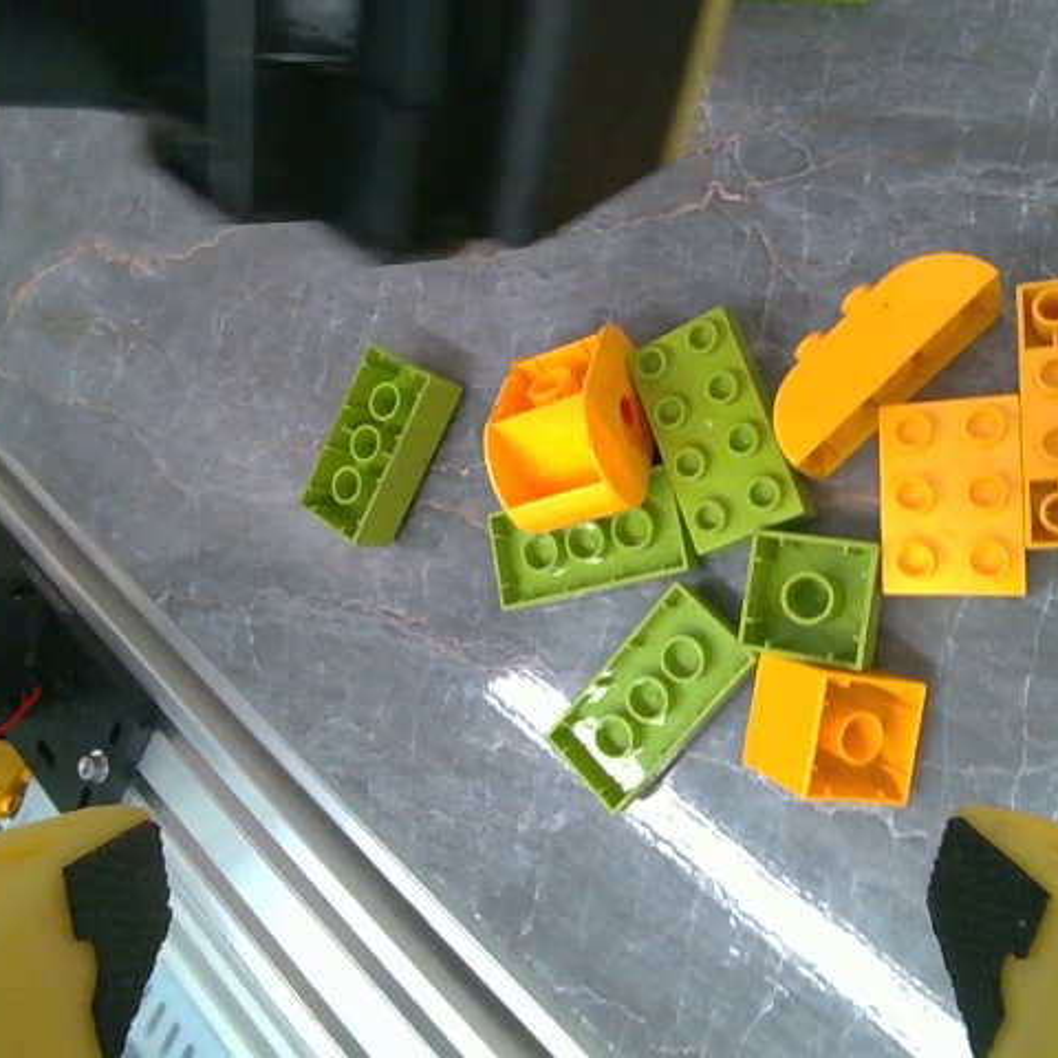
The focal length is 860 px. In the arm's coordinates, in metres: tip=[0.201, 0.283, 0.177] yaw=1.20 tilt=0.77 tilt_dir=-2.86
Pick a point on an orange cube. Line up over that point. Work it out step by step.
Orange cube: at (834, 728)
Going straight down, the gripper lands at: (834, 729)
Gap right in the picture ≈ 0.000 m
Gap up in the picture ≈ 0.000 m
Picture right, in the arm's axes = (cos(yaw), sin(yaw)) = (cos(1.20), sin(1.20)) = (0.362, 0.932)
Picture up, in the arm's axes = (-sin(yaw), cos(yaw)) = (-0.932, 0.362)
Move = gap right × picture right + gap up × picture up = 0.000 × (0.362, 0.932) + 0.000 × (-0.932, 0.362) = (0.000, 0.000) m
New position = tip + move = (0.201, 0.283) + (0.000, 0.000) = (0.201, 0.283) m
Length of the move = √(0.000² + 0.000²) = 0.000 m
Lined up before the move (within 0.02 m)? 0.000 < 0.02, so yes
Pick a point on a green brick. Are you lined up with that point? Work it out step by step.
Green brick: at (664, 695)
Going straight down, the gripper lands at: (834, 729)
Gap right in the picture ≈ -0.048 m
Gap up in the picture ≈ 0.006 m
Picture right, in the arm's axes = (cos(yaw), sin(yaw)) = (cos(1.20), sin(1.20)) = (0.362, 0.932)
Picture up, in the arm's axes = (-sin(yaw), cos(yaw)) = (-0.932, 0.362)
Move = gap right × picture right + gap up × picture up = -0.048 × (0.362, 0.932) + 0.006 × (-0.932, 0.362) = (-0.023, -0.043) m
New position = tip + move = (0.201, 0.283) + (-0.023, -0.043) = (0.178, 0.240) m
Length of the move = √((-0.023)² + (-0.043)²) = 0.049 m
Lined up (within 0.02 m)? 0.049 ≥ 0.02, so no
